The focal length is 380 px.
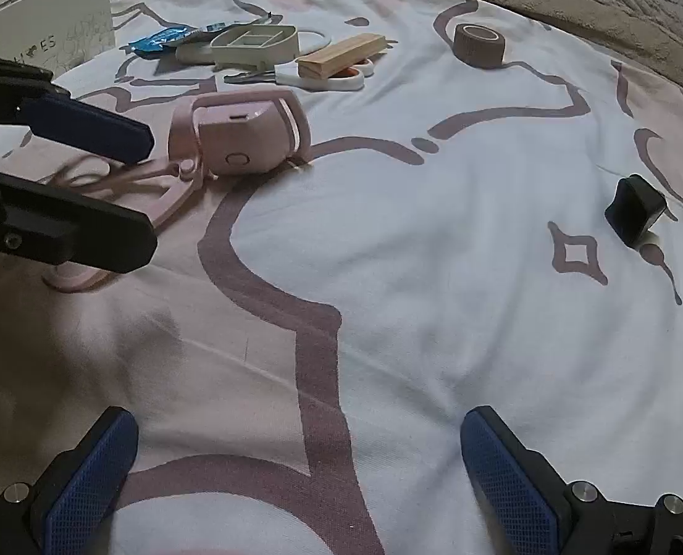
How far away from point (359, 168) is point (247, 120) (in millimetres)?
53

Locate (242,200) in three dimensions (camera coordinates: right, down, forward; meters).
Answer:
(-0.040, -0.031, 0.148)

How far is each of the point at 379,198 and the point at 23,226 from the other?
124 millimetres

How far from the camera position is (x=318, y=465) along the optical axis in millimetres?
89

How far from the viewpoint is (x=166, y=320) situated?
11.3cm

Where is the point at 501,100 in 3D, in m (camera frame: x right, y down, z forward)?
(0.110, -0.119, 0.220)

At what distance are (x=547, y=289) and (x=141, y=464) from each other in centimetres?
14.5

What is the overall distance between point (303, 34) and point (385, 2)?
0.10 m

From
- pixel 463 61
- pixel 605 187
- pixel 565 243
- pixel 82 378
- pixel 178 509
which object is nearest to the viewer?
pixel 178 509

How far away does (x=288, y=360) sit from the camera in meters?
0.11

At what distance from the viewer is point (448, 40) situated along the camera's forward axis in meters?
0.28

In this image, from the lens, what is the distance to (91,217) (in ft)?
0.27

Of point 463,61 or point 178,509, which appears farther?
point 463,61

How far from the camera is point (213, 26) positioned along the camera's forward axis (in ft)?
0.85

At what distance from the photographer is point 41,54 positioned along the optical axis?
0.812 ft

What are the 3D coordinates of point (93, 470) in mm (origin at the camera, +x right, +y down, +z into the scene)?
(-58, 46, 68)

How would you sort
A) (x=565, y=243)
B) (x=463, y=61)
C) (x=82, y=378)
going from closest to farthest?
1. (x=82, y=378)
2. (x=565, y=243)
3. (x=463, y=61)

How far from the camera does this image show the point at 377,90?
0.21 meters

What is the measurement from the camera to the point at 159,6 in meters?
0.37

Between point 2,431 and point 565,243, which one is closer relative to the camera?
point 2,431

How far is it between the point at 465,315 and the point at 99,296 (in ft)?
0.42

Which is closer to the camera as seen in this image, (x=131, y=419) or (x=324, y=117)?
(x=131, y=419)

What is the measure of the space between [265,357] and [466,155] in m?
0.14
